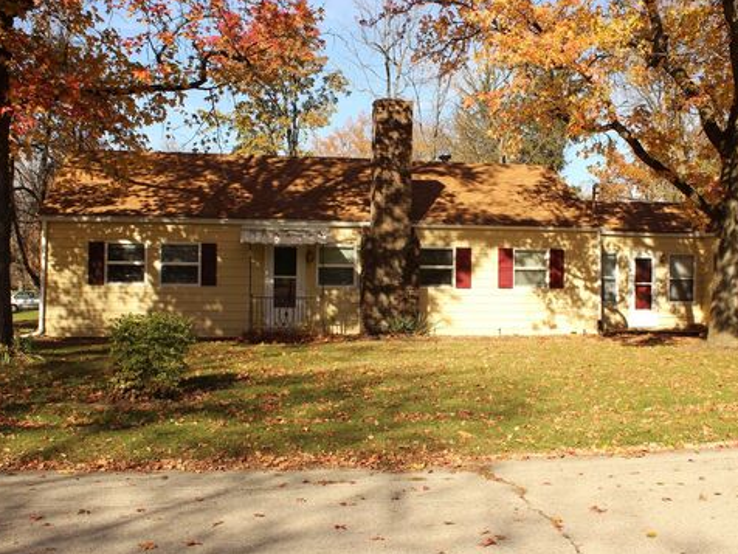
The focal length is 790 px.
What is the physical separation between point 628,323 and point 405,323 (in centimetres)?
710

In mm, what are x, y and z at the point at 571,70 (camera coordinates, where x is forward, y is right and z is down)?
(15125, 3917, -3994)

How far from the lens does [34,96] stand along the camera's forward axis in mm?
12514

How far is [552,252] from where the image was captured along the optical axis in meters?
20.5

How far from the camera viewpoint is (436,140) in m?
43.0

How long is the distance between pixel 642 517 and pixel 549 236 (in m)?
15.2

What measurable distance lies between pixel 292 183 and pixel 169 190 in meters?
3.20

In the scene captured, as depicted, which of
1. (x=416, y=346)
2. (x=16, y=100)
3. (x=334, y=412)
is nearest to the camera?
(x=334, y=412)

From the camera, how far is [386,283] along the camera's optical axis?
769 inches

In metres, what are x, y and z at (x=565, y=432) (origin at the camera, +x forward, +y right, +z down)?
(8.92, 2.22, 1.76)

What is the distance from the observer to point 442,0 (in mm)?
16972

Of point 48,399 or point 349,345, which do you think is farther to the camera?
point 349,345

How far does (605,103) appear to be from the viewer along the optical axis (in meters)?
15.2

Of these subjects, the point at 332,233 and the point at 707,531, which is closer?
the point at 707,531

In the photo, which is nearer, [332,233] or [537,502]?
[537,502]

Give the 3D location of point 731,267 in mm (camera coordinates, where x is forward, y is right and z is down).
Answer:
(16582, 7731, -197)

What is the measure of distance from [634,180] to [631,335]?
19.2m

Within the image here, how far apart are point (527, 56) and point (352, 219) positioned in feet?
21.8

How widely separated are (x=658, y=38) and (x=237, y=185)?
11120 mm

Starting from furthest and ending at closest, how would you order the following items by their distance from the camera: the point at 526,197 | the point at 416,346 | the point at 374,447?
the point at 526,197 > the point at 416,346 > the point at 374,447

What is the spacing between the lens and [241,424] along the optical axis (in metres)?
9.34

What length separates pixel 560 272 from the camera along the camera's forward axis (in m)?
20.6

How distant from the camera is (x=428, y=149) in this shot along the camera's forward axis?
44788 millimetres
